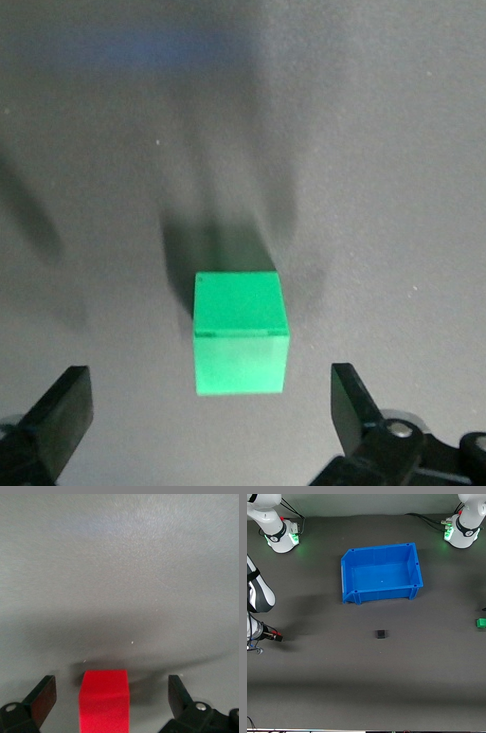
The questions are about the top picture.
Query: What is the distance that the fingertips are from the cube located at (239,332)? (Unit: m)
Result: 0.037
